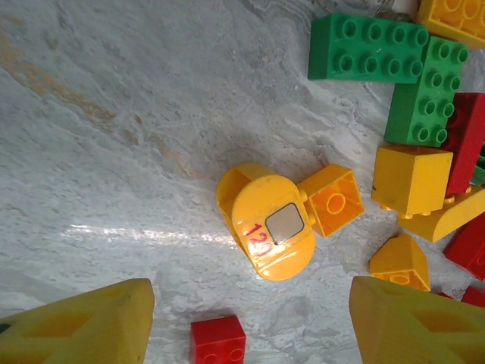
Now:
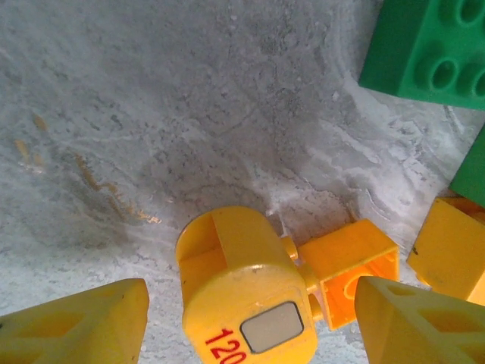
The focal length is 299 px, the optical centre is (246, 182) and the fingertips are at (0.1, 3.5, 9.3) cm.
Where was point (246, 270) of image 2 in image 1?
[263, 180]
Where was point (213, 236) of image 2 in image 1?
[239, 178]
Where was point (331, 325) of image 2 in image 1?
[323, 234]
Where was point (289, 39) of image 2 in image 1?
[264, 59]
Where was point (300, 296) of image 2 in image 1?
[297, 199]
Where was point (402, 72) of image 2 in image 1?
[327, 65]
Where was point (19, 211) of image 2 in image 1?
[125, 175]
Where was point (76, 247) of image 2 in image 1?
[156, 198]
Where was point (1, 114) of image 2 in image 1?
[119, 117]
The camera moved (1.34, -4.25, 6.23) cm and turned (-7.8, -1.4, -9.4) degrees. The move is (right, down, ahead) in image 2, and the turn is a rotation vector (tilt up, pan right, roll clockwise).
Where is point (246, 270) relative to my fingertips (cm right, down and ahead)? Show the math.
Match in image 1: (263, 180)
Lens distortion: small
With the camera's turn undone = (263, 180) rotated by (7.8, 1.4, 9.4) degrees = (274, 143)
Parallax in y = 143 - 270 = -127 px
Pixels from centre = 143 - 182 = -39 px
Depth = (focal length · move down - pixels from centre · move ahead) / parallax = (299 · (-4.25) - (-39) · 6.23) / (-127) = (-1270.75 - (-242.97)) / (-127) = -1027.78 / (-127) = 8.1 cm
Right of the camera = (x - centre x) · depth / focal length = (246 - 246) · 8.1 / 299 = 0.0 cm
Down from the camera = (y - centre y) · depth / focal length = (270 - 182) · 8.1 / 299 = 2.4 cm
Offset = (right, down, depth) - fingertips = (0.0, 2.4, 8.1) - (0.1, 3.5, 9.3) = (-0.1, -1.1, -1.2) cm
Between the fingers? maybe
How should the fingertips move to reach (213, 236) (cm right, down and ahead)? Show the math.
Match in image 1: (239, 178)
Lens distortion: small
With the camera's turn undone = (239, 178) rotated by (7.8, 1.4, 9.4) degrees = (250, 137)
Parallax in y = 137 - 236 = -99 px
Pixels from centre = 137 - 182 = -45 px
Depth = (focal length · move down - pixels from centre · move ahead) / parallax = (299 · (-4.25) - (-45) · 6.23) / (-99) = (-1270.75 - (-280.35)) / (-99) = -990.4 / (-99) = 10.0 cm
Right of the camera = (x - centre x) · depth / focal length = (213 - 246) · 10.0 / 299 = -1.1 cm
Down from the camera = (y - centre y) · depth / focal length = (236 - 182) · 10.0 / 299 = 1.8 cm
Offset = (right, down, depth) - fingertips = (-1.1, 1.8, 10.0) - (0.1, 3.5, 9.3) = (-1.2, -1.7, 0.7) cm
Between the fingers? maybe
